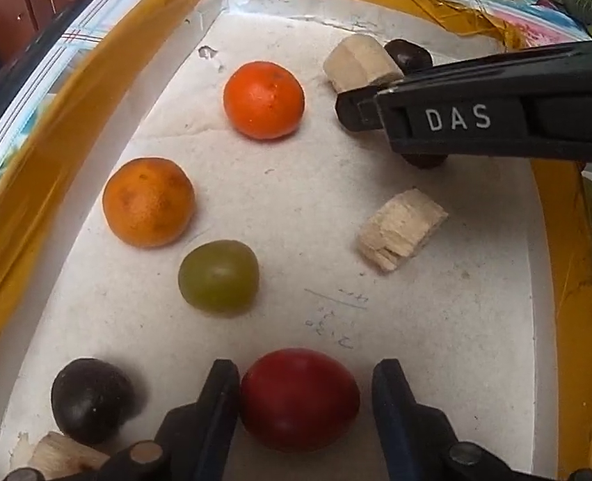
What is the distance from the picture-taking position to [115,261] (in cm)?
14.6

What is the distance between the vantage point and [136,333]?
0.133 m

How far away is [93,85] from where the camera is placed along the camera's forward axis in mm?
142

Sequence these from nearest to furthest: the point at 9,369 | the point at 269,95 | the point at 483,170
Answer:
the point at 9,369 < the point at 269,95 < the point at 483,170

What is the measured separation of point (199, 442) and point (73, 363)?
0.184 ft

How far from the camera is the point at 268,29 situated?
23.0 cm

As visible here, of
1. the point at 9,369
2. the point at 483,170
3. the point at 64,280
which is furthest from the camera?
the point at 483,170

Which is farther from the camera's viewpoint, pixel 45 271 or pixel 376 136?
pixel 376 136

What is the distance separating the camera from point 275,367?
0.345 ft

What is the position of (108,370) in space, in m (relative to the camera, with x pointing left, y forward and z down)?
(0.055, 0.111, 0.037)

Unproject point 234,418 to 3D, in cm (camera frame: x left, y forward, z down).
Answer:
(1.5, 9.8, 4.3)

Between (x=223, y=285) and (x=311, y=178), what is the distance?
2.66 inches

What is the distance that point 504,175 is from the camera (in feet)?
0.611

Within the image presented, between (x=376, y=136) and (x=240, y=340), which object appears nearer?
(x=240, y=340)

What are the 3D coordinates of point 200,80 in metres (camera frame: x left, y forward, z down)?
(0.048, 0.202, -0.081)

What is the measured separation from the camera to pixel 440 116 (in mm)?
97

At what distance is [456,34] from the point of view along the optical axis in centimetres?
22.2

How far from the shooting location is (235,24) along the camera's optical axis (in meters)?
0.230

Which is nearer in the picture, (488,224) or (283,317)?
(283,317)

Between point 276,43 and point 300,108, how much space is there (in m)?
0.075

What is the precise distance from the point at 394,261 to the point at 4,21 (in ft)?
4.948

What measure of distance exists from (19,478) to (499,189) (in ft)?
0.663

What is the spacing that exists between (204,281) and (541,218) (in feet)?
0.449
